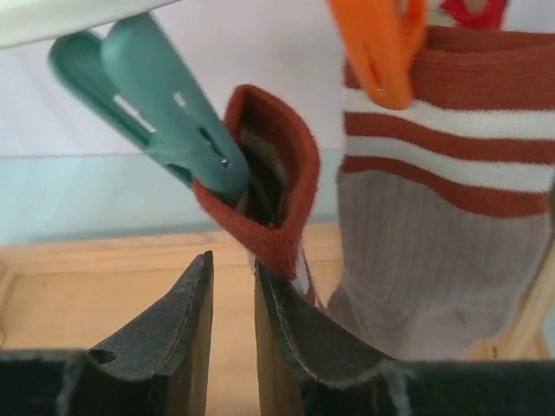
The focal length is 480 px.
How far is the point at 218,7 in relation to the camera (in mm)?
482

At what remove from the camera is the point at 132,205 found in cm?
61.9

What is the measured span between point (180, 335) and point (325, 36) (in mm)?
461

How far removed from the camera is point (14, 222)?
0.636 m

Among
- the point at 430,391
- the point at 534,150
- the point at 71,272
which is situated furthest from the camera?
the point at 71,272

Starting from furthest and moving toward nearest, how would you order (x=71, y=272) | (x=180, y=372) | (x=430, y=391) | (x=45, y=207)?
(x=45, y=207) → (x=71, y=272) → (x=180, y=372) → (x=430, y=391)

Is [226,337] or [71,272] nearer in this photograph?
[226,337]

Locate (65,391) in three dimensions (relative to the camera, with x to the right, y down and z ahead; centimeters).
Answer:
(-1.5, 1.3, 3.1)

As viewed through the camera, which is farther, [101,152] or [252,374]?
[101,152]

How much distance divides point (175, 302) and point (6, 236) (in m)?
0.630

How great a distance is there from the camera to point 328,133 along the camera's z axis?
1.961 ft

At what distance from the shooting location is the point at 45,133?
671 mm

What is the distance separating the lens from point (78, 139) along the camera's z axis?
67.3cm

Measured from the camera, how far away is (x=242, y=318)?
19.16 inches

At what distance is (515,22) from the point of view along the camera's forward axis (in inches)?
18.14

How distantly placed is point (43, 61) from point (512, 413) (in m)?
0.642

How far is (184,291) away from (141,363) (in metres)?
0.040

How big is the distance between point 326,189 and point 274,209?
43.7 cm

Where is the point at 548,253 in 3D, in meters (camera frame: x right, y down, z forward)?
(0.150, 0.026, 0.276)

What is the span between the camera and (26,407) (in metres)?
0.030

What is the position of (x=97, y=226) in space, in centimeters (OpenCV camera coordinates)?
(-23.8, 2.4, 60.7)
